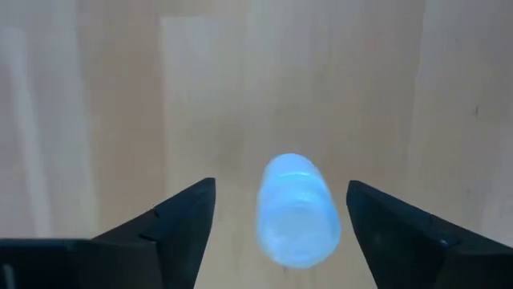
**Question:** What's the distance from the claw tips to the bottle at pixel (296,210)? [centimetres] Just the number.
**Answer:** 2

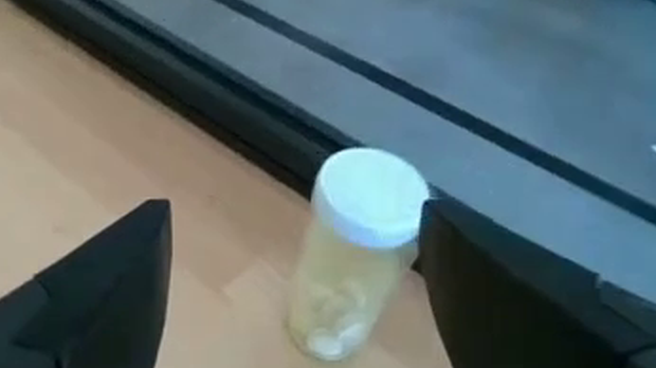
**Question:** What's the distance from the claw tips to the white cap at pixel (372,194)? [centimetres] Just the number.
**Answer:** 4

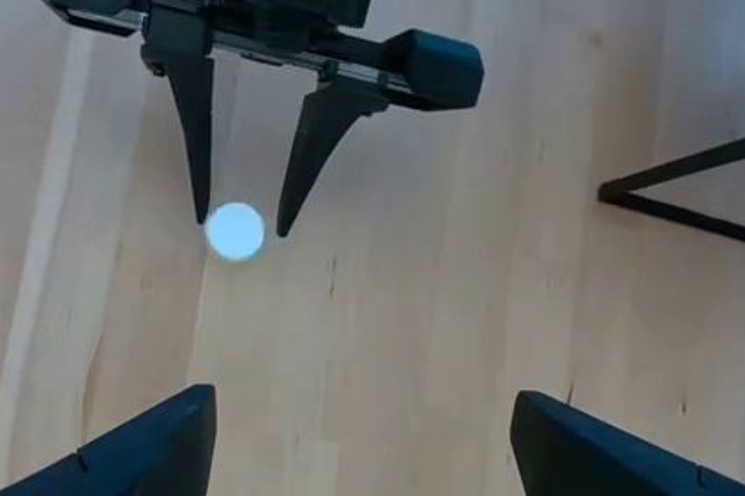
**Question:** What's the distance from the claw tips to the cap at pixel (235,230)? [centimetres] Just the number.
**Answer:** 18

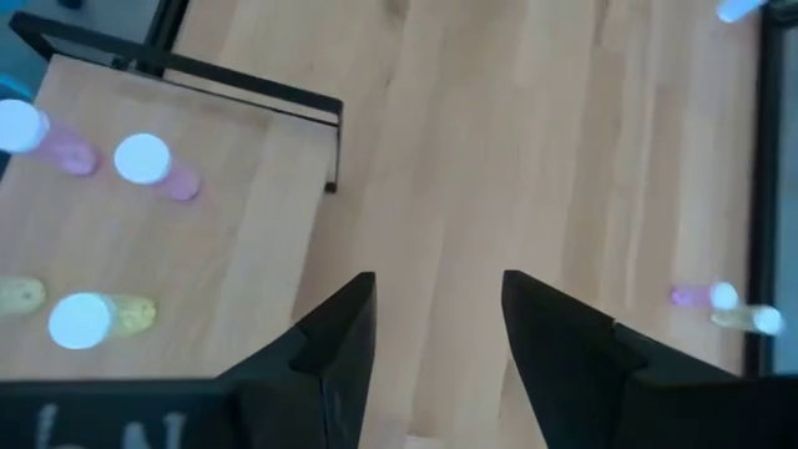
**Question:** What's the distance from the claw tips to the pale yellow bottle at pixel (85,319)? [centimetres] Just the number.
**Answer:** 19

